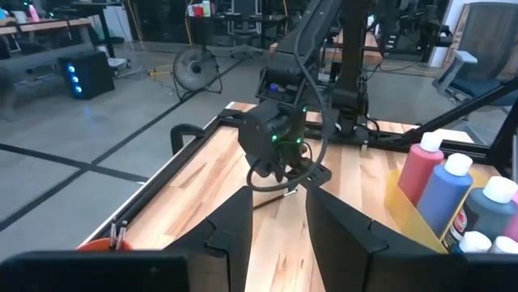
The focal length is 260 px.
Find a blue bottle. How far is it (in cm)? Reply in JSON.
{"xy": [450, 182], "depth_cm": 36.5}
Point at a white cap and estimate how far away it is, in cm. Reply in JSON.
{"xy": [459, 162], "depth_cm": 36.5}
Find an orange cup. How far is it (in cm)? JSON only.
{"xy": [99, 244], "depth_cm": 30.4}
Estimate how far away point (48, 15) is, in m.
3.02
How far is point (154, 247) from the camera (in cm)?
42.6
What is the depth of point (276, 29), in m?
4.35
